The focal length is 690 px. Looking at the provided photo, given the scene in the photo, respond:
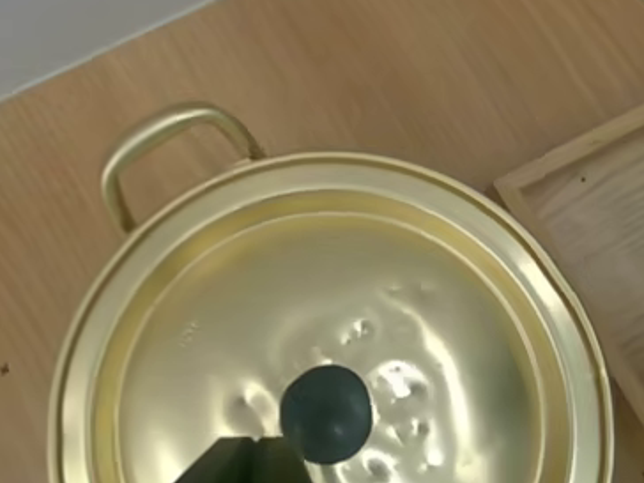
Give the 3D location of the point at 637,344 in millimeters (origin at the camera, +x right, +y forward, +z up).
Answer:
(129, 275, -42)

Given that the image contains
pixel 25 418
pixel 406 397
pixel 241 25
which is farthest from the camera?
pixel 241 25

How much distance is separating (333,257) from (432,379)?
0.165ft

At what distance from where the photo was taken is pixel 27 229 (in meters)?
0.306

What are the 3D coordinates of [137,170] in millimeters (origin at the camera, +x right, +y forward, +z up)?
(-83, 314, 32)

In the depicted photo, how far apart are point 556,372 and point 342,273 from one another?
7.3 centimetres

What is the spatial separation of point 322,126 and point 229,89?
48 mm

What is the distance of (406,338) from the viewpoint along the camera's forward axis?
0.696ft

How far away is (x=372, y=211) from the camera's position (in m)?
0.229

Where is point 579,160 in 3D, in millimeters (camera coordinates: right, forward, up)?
(107, 288, 34)

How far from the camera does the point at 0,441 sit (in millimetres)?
278

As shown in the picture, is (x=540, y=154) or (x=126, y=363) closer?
(x=126, y=363)

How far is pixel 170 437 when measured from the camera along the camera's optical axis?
209 millimetres

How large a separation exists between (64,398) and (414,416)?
10.8 cm

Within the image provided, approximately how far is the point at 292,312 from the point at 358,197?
44 millimetres

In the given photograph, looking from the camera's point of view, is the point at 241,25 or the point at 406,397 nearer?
the point at 406,397

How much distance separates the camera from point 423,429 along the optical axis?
0.665 ft

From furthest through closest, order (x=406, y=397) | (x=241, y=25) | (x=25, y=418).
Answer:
(x=241, y=25)
(x=25, y=418)
(x=406, y=397)

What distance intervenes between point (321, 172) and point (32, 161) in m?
0.158

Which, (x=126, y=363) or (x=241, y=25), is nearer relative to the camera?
(x=126, y=363)

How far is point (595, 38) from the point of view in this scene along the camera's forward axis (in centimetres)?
32.9

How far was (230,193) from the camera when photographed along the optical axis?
0.749 feet

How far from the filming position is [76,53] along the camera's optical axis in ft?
1.074
